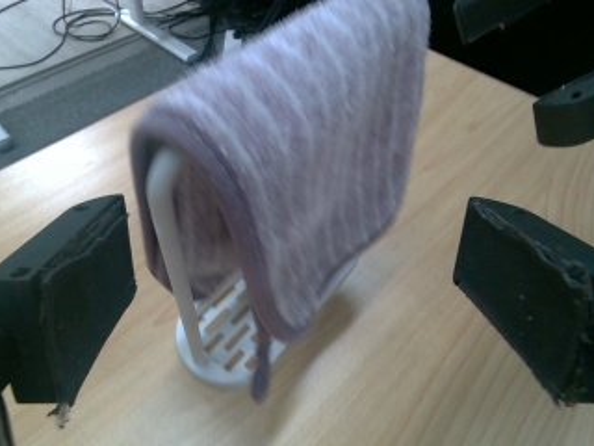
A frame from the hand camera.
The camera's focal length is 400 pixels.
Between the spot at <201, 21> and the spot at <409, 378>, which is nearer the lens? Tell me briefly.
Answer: The spot at <409, 378>, it seems.
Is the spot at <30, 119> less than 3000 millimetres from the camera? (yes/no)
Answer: yes
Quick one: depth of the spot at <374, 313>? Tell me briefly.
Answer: Estimated at 293 millimetres.
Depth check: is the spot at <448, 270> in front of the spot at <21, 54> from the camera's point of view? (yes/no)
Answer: yes
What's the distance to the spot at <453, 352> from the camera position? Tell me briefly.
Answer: Looks like 282 millimetres.
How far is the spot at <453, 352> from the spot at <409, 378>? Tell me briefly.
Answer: Close to 39 millimetres.
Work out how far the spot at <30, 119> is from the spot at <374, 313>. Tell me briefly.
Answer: About 1430 millimetres, straight-line.
